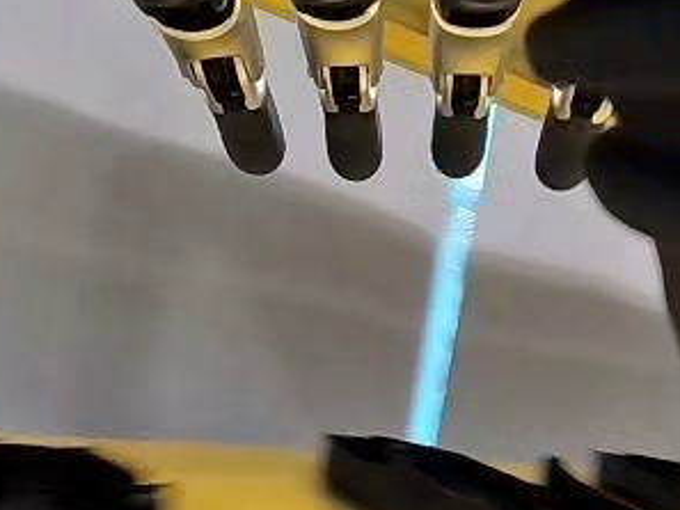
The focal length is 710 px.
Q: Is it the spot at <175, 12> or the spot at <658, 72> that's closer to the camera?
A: The spot at <658, 72>.
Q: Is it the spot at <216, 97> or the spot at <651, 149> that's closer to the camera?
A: The spot at <651, 149>.
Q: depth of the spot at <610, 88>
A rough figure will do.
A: 6 cm.
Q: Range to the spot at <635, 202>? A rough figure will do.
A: 6 cm.
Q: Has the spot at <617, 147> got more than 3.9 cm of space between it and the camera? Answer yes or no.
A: Yes.
